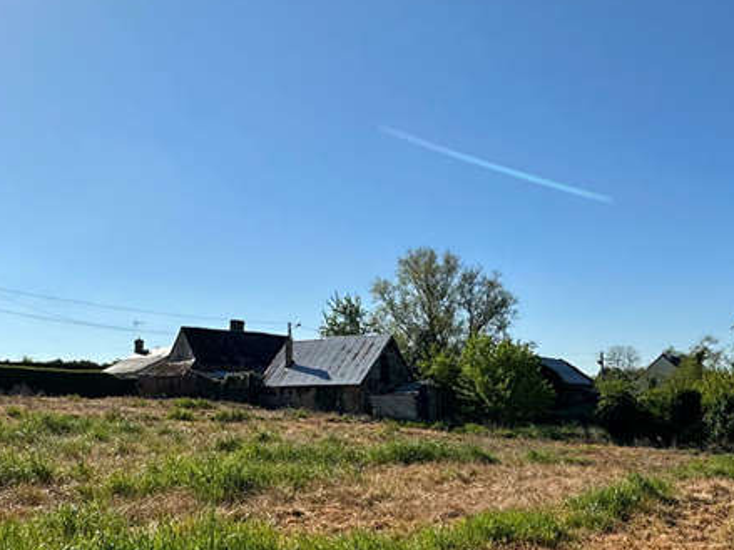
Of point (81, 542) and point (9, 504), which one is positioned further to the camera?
point (9, 504)

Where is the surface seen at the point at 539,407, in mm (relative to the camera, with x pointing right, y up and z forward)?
(7903, -6866, 28138)

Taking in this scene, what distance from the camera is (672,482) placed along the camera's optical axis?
11.5 metres

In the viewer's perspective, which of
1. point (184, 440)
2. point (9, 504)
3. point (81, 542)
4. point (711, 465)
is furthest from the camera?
point (711, 465)

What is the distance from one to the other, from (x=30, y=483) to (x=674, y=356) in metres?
52.1

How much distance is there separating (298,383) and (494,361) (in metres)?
12.2

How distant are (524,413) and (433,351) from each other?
1746cm

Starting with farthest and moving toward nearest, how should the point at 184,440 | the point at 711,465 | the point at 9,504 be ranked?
the point at 711,465
the point at 184,440
the point at 9,504

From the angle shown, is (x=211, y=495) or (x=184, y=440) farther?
(x=184, y=440)

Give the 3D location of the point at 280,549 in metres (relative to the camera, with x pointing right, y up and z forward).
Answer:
(-0.78, -2.46, 4.76)

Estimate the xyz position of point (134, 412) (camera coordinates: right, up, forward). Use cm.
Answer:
(-807, -504, 1928)

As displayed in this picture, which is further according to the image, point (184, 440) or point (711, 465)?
point (711, 465)

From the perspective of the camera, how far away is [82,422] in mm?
14256

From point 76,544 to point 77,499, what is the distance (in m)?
2.73

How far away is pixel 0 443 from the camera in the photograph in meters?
9.53

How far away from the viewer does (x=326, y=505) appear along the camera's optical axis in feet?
24.1

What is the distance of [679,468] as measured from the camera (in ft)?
46.7

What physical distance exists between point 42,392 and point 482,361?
21.6 meters

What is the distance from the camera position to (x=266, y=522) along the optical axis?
598cm

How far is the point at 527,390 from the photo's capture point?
1099 inches

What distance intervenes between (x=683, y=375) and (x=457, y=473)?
22957 millimetres

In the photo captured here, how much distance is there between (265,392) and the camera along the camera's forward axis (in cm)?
3672

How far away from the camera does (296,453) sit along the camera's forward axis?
1111 cm
